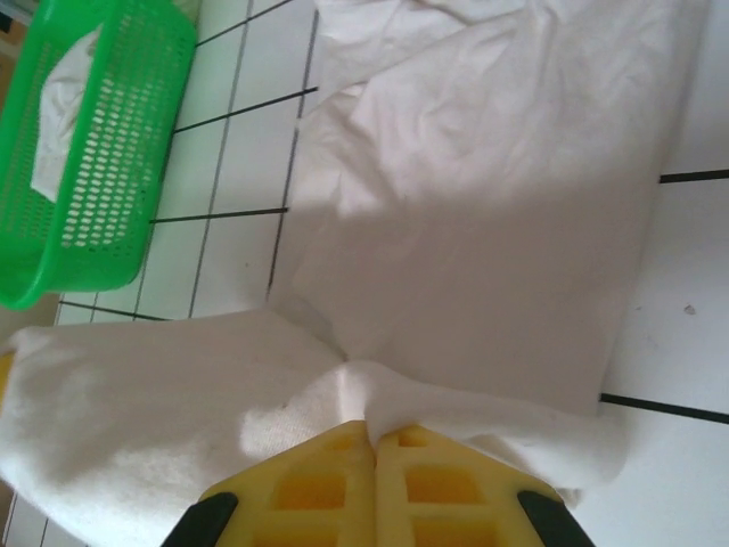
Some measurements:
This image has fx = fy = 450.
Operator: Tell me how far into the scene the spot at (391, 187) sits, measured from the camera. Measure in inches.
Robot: 11.0in.
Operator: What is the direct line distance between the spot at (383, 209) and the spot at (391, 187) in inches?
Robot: 0.6in.
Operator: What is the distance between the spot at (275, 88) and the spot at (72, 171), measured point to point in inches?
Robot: 7.4in.
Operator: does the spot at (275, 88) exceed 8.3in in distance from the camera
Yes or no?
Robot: Yes.
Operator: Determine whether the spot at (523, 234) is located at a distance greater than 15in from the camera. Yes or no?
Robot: No.
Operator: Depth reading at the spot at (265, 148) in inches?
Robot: 15.0in.
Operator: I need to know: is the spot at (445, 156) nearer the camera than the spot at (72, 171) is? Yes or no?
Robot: Yes.
